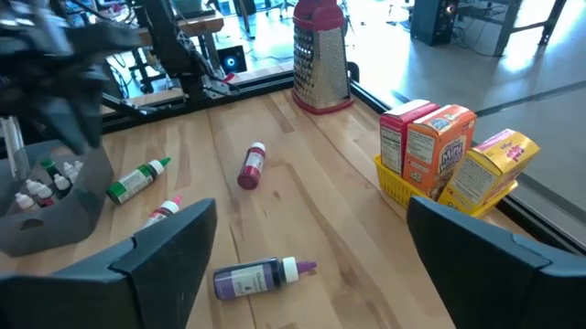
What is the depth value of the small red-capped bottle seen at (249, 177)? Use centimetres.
48.0 centimeters
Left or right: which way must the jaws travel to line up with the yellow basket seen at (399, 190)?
right
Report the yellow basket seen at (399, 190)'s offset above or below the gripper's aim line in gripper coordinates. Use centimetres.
down by 12.9 centimeters
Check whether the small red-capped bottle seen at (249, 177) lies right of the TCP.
no
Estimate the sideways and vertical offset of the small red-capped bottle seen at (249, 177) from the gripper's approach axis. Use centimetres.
left by 7.8 centimeters / down by 13.7 centimeters
